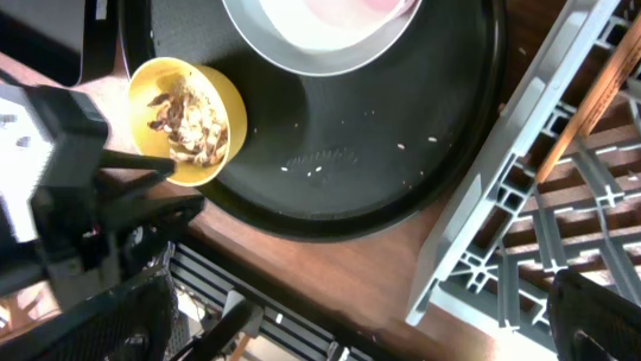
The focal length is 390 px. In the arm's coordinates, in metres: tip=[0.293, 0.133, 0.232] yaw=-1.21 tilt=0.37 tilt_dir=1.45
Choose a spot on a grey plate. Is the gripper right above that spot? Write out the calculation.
Grey plate: at (331, 63)
Spot straight below the gripper: (453, 116)
Offset right in the picture ≈ -0.102 m
Offset up in the picture ≈ 0.041 m
Picture right, in the arm's axes = (cos(yaw), sin(yaw)) = (cos(-1.21), sin(-1.21)) = (0.353, -0.936)
Picture up, in the arm's axes = (-sin(yaw), cos(yaw)) = (0.936, 0.353)
Move = offset right * picture right + offset up * picture up = -0.102 * (0.353, -0.936) + 0.041 * (0.936, 0.353) = (0.002, 0.110) m
Target = tip + move = (0.293, 0.133) + (0.002, 0.110) = (0.295, 0.243) m
Length of the move = sqrt(0.002^2 + 0.110^2) = 0.110 m
Lined up (within 0.02 m)? 0.110 >= 0.02, so no
